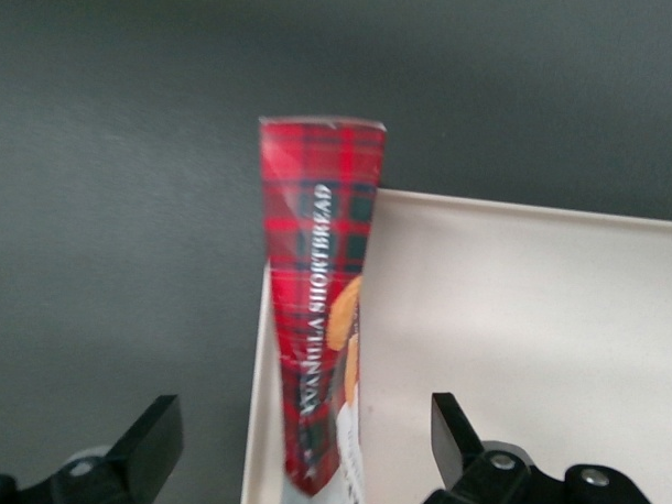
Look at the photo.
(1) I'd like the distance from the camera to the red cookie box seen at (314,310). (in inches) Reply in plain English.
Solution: From where the picture was taken, the red cookie box seen at (314,310) is about 5.2in away.
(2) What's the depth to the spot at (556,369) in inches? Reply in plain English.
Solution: In this image, the depth of the spot at (556,369) is roughly 9.9in.
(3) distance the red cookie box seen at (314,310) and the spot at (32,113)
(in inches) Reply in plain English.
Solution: A string stretched from the red cookie box seen at (314,310) to the spot at (32,113) would measure 9.2in.
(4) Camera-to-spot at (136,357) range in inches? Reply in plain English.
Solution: The spot at (136,357) sits 9.8in from the camera.
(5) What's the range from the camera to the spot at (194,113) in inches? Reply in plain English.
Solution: From where the picture was taken, the spot at (194,113) is about 10.0in away.
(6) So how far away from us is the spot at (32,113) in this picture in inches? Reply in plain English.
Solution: From where the picture was taken, the spot at (32,113) is about 10.0in away.
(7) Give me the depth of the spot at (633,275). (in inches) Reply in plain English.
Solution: Measured from the camera, the spot at (633,275) is 10.0in away.
